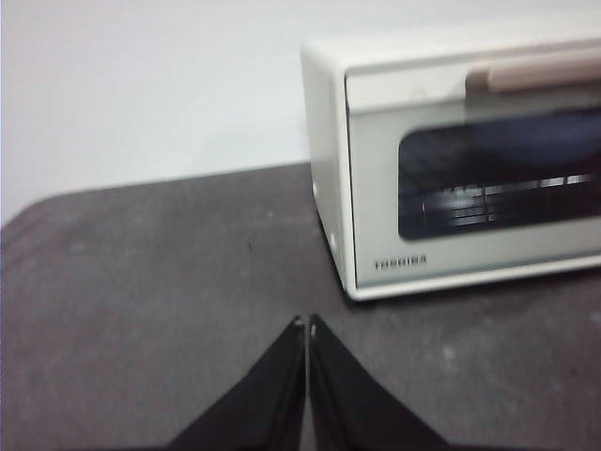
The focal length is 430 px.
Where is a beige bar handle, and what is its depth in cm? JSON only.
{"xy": [495, 80], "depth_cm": 23.7}
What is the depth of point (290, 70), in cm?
63.8
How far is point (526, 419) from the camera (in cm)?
25.6
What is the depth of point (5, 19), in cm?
56.8
